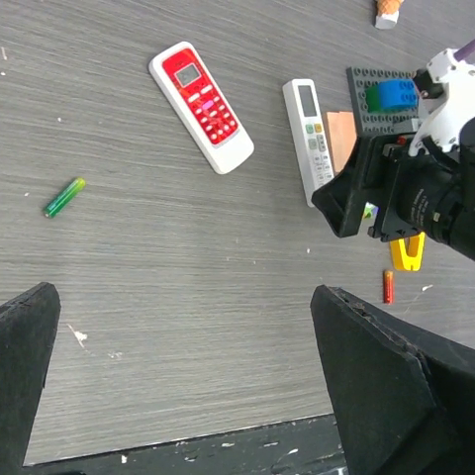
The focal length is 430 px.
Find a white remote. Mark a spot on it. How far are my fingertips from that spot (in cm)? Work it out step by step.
Where the fingertips would meet: pixel (191, 291), depth ~ 14.9 cm
White remote: pixel (184, 79), depth ~ 42.1 cm
Ahead = object depth - fingertip depth = 42.1 - 14.9 = 27.2 cm
Right of the fingertips ~ -1.3 cm
Down from the fingertips ~ -17.5 cm
Total distance = sqrt(ahead**2 + right**2 + down**2) = sqrt(27.2**2 + (-1.3)**2 + (-17.5)**2) = 32.4 cm
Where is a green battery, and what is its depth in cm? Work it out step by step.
Position in the image: (65, 197)
Edge pixels: (45, 215), (82, 178)
Size in the image = sqrt((82 - 45)**2 + (215 - 178)**2) = 52 px
True size ~ 4.5 cm
Depth = focal length * true size / size in the image = 430 * 4.5 / 52 = 37.2 cm
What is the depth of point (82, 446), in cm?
35.9
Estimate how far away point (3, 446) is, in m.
0.10
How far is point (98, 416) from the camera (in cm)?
36.7
